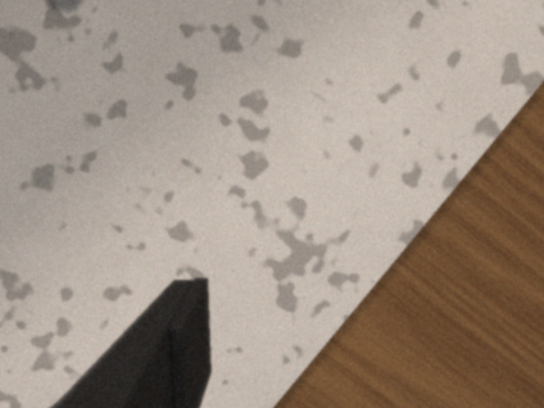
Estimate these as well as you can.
1. What is the distance between the camera and the spot at pixel (117,53)? (in inches) Just the number.
9.0
2. What is the distance between the camera and the spot at pixel (248,311)? (in inches) Just the number.
9.6
3. What is the distance between the camera and the spot at pixel (178,91)? (in inches) Just the number.
9.1
4. What is the distance between the camera and the spot at pixel (479,202)? (in inches) Just the number.
9.4
5. What is the distance between the camera and the spot at pixel (252,27)? (in inches) Just the number.
8.9
6. What is the distance between the camera and the spot at pixel (404,34)? (in inches) Just the number.
8.9
